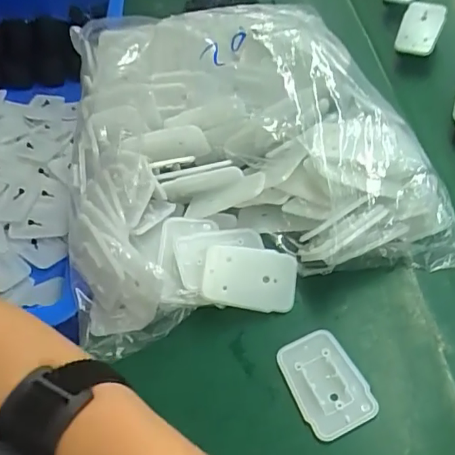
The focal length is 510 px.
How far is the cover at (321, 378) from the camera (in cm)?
32.9
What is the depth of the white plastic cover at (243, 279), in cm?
36.5
